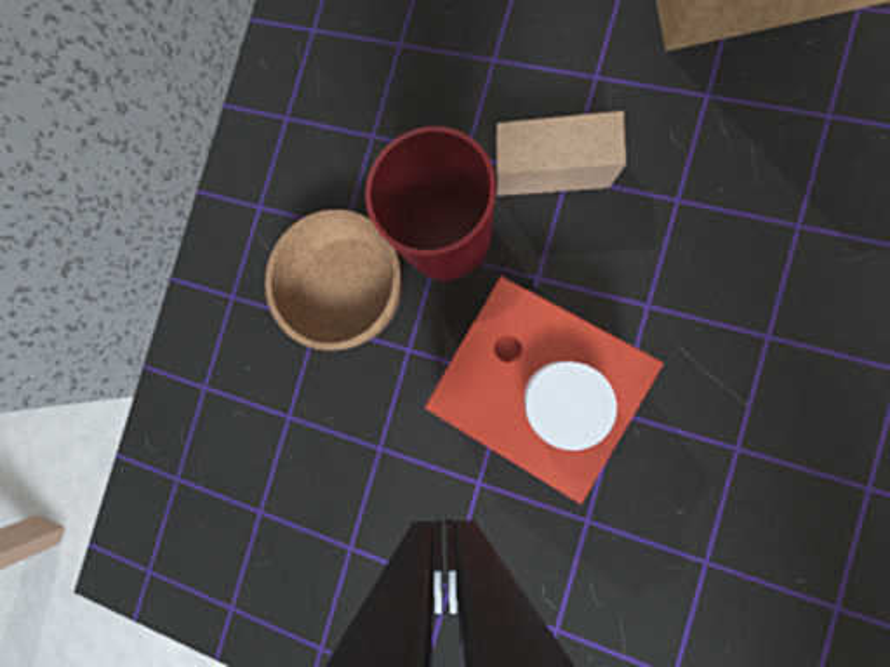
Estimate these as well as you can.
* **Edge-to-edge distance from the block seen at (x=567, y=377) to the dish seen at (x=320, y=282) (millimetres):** 37
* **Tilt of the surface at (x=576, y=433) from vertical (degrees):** 90
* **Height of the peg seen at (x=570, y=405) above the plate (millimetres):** 10
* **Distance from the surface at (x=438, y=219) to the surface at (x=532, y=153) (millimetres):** 54
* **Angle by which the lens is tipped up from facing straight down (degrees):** 8
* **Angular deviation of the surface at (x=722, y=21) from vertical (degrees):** 0
